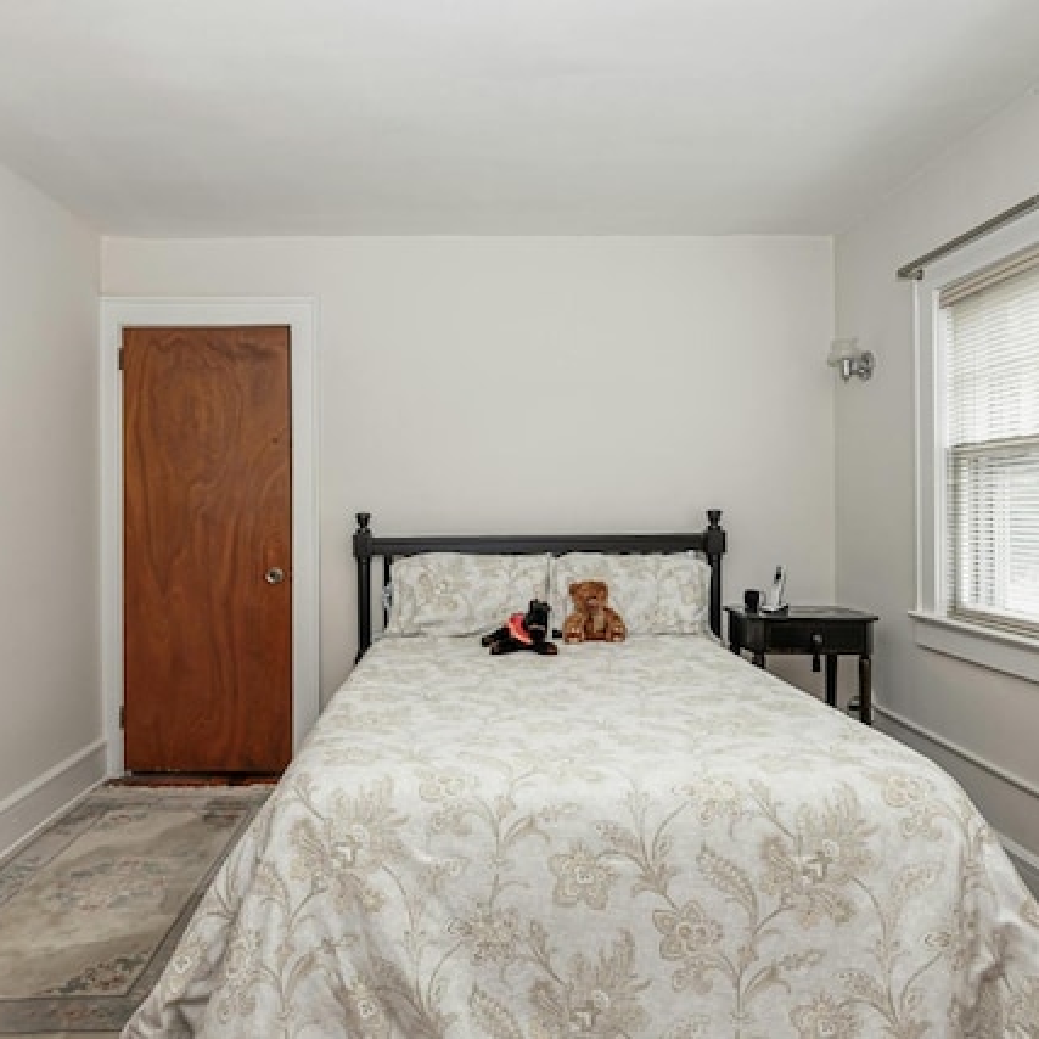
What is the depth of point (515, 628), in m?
3.275
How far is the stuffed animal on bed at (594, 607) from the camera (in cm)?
352.5
